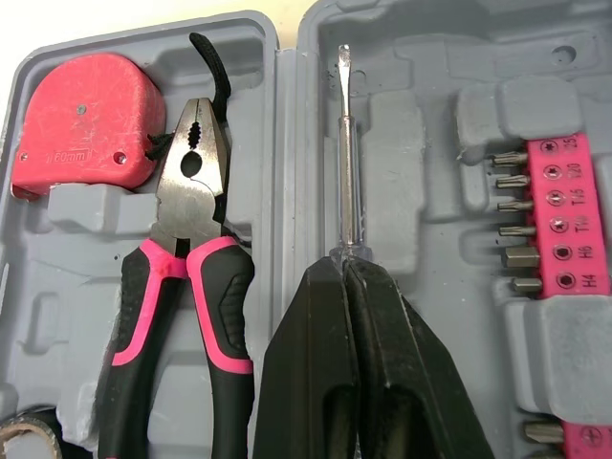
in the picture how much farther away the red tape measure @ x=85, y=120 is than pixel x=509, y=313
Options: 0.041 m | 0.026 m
0.041 m
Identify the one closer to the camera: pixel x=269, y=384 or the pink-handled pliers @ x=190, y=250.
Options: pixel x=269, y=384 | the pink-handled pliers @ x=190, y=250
pixel x=269, y=384
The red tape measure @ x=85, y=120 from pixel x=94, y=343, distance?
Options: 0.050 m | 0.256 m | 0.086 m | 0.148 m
0.086 m
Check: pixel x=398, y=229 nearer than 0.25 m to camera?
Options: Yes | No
Yes
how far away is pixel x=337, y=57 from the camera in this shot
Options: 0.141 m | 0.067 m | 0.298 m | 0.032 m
0.141 m
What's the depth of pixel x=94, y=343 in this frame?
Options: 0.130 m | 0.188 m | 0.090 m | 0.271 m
0.130 m
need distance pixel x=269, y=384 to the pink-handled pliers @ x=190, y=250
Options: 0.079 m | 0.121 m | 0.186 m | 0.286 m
0.079 m
